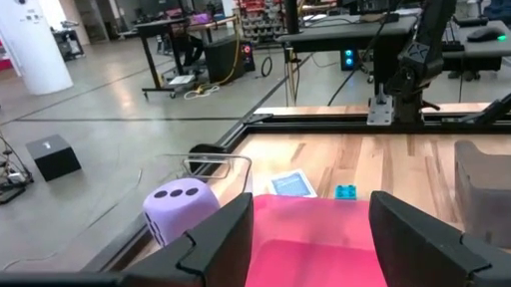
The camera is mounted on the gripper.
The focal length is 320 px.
Q1. From the camera's view, which way should the purple die at pixel <183, 203> be slid if it is meant to get closer to the small blue brick at pixel <344, 190> sideways: left or right?
A1. right

Q2. Which word, left or right, makes 'the purple die at pixel <183, 203> is not to the ___ of the gripper' true from the camera's view?
A2. right

Q3. To move the small blue brick at pixel <344, 190> toward the middle of the image, do I slide it left or right?
A3. left

